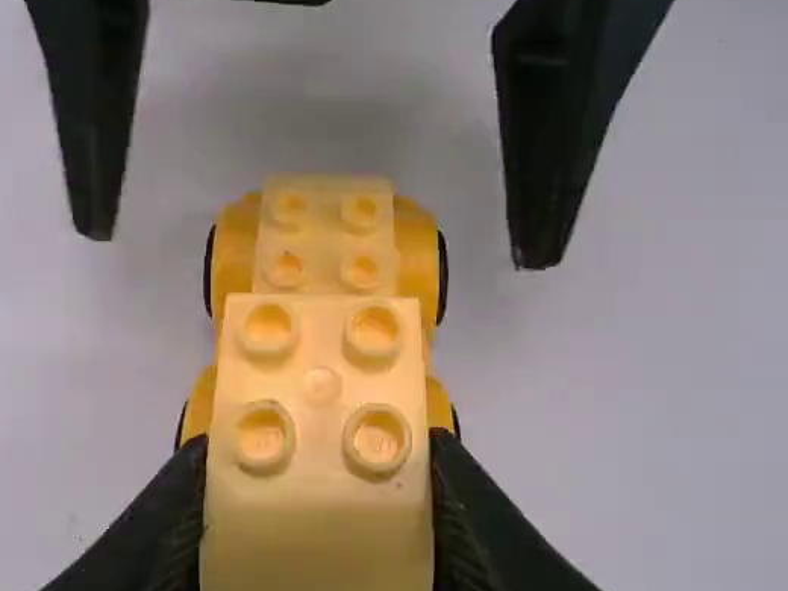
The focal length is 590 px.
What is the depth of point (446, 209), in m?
0.191
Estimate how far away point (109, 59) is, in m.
0.116
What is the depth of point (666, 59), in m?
0.231
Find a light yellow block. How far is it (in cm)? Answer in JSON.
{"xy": [318, 485], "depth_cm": 8.1}
